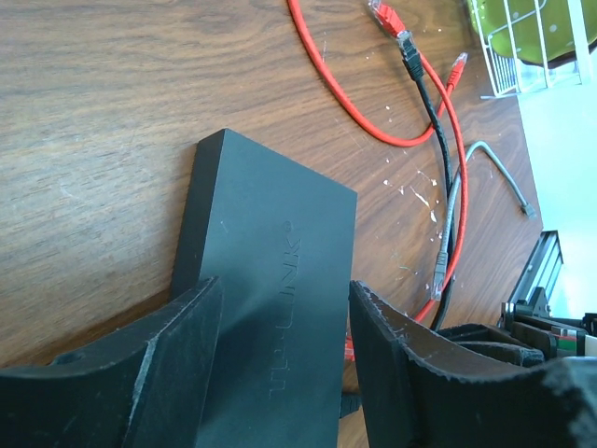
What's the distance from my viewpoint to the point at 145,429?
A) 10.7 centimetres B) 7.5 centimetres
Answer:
B) 7.5 centimetres
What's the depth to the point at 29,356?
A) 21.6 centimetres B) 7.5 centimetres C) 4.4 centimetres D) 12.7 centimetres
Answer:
D) 12.7 centimetres
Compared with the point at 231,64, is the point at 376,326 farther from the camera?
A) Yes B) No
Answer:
B) No
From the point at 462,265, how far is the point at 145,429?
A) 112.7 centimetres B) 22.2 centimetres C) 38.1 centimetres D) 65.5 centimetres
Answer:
C) 38.1 centimetres
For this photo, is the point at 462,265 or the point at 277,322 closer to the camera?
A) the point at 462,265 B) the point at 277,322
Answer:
B) the point at 277,322
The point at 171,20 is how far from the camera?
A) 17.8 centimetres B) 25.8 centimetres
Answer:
A) 17.8 centimetres
